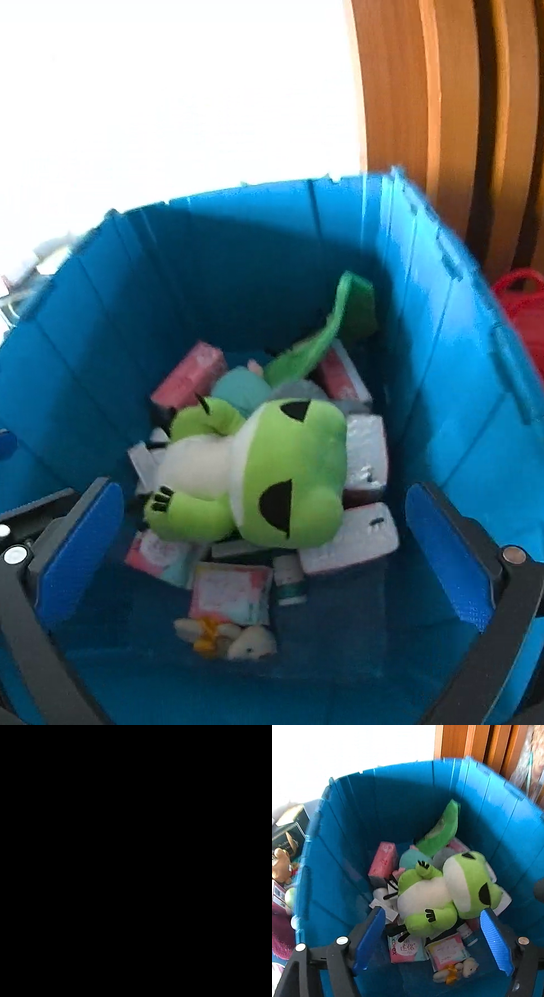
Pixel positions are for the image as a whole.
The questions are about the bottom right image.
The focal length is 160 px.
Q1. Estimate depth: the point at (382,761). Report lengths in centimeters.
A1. Roughly 52.0 cm from the viewpoint.

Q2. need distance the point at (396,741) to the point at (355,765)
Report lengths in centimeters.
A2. Best guess: 17.8 cm.

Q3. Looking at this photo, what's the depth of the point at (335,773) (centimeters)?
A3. Roughly 48.0 cm from the viewpoint.

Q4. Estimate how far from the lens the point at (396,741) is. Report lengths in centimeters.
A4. Somewhere near 46.9 cm.

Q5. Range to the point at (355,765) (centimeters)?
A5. Close to 49.1 cm.

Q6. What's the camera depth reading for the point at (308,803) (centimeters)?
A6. 51.0 cm from the camera.

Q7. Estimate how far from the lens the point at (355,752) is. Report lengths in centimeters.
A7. Approximately 45.2 cm.

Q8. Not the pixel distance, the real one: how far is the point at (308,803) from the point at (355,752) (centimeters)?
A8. 26.4 cm

